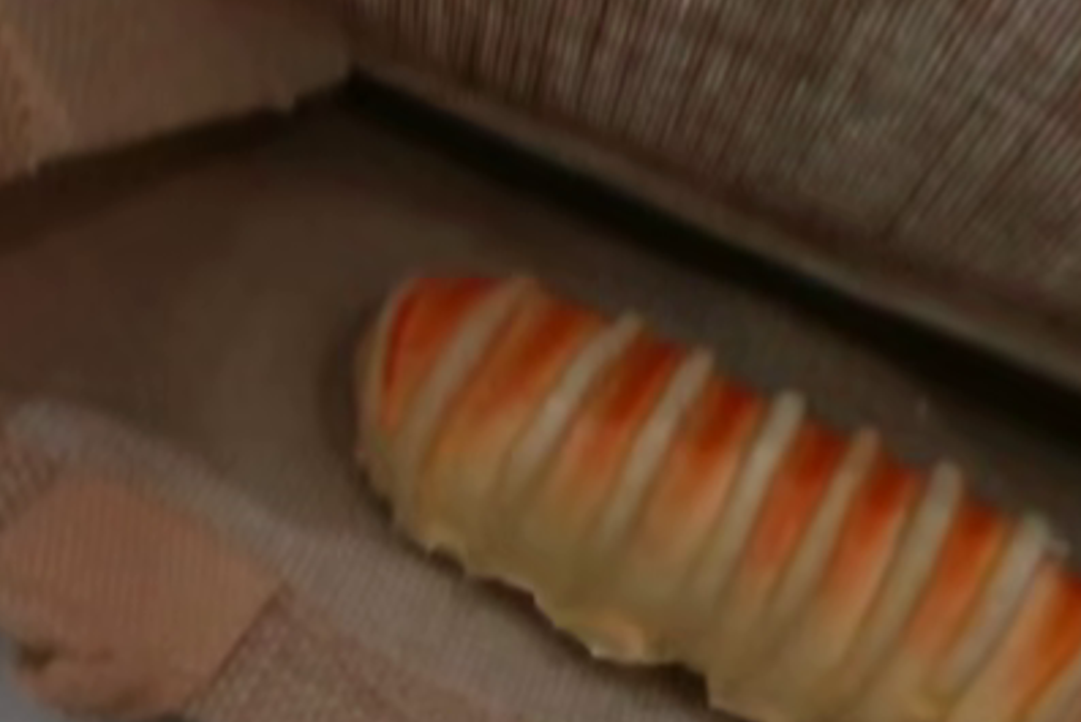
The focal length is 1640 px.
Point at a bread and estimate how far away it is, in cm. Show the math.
Pixel: (562, 448)
Endpoints: (671, 660), (796, 396)
Span in the image = sqrt((796 - 671)^2 + (660 - 396)^2) = 292 px
Real span: about 5.2 cm
Distance = focal length * real span / span in the image = 1640 * 5.2 / 292 = 29.2 cm
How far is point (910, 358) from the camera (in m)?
0.388
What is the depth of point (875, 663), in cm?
26.7
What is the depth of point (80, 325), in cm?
29.4
